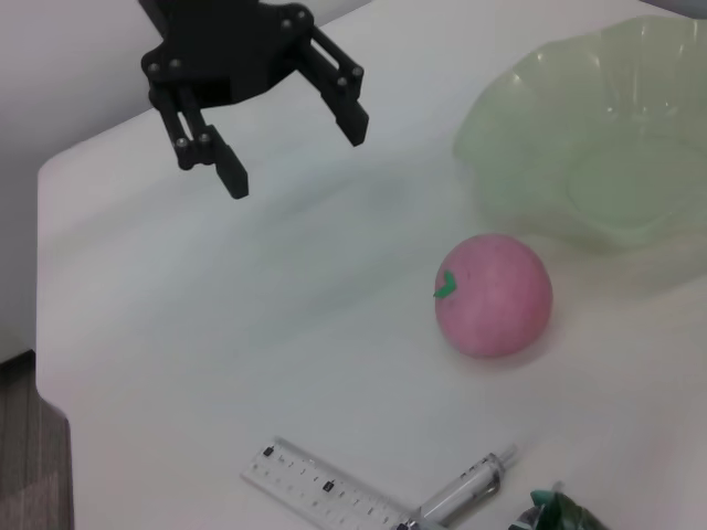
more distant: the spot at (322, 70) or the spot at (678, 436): The spot at (322, 70).
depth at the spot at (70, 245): 0.613 meters.
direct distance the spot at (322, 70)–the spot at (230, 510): 0.239 meters.
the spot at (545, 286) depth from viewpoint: 0.349 meters.
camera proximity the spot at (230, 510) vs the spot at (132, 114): The spot at (230, 510).
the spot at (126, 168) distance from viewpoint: 0.693 meters.
